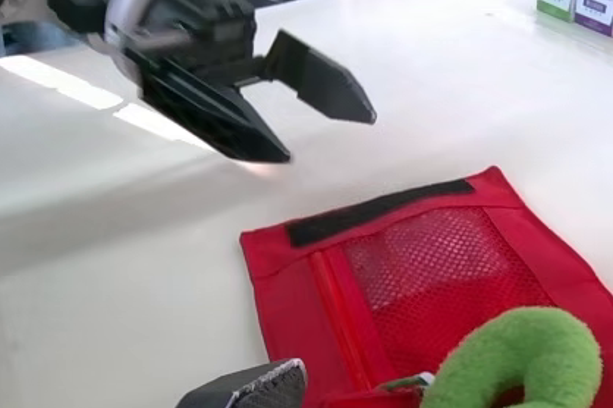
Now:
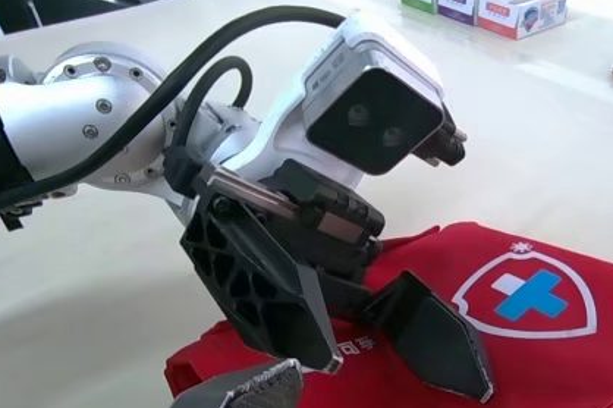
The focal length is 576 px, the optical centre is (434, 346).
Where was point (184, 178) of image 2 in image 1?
moved
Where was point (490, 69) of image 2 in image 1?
out of view
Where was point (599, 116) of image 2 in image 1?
out of view
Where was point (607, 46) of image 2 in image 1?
out of view
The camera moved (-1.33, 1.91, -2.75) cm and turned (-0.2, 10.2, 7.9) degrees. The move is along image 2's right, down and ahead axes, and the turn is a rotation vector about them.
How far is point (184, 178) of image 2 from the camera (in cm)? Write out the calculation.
Same point in image 1: it moved, so can't triangulate
Estimated depth: about 23.8 cm
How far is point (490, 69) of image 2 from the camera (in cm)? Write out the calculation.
Same point in image 1: out of view, so can't triangulate
Estimated depth: about 55.1 cm
